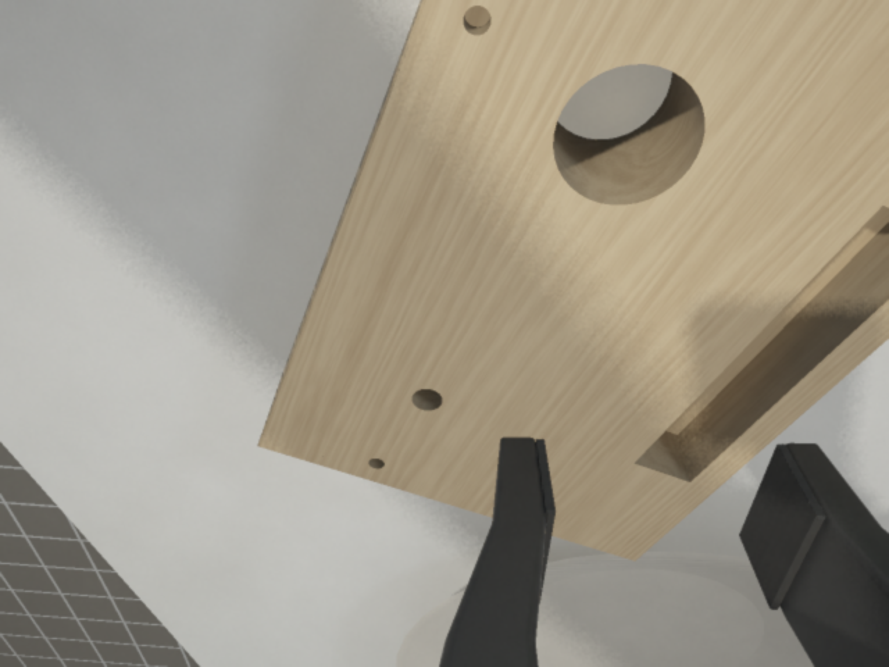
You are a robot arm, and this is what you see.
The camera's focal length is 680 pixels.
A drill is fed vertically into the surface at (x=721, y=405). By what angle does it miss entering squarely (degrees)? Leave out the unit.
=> 90
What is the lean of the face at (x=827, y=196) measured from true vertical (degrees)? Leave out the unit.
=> 90
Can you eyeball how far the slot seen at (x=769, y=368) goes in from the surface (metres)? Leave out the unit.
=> 0.02
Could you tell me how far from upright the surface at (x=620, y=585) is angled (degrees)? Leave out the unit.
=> 90
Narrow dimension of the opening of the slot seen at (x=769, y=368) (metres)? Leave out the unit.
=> 0.02
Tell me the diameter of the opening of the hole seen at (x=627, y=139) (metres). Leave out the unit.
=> 0.03
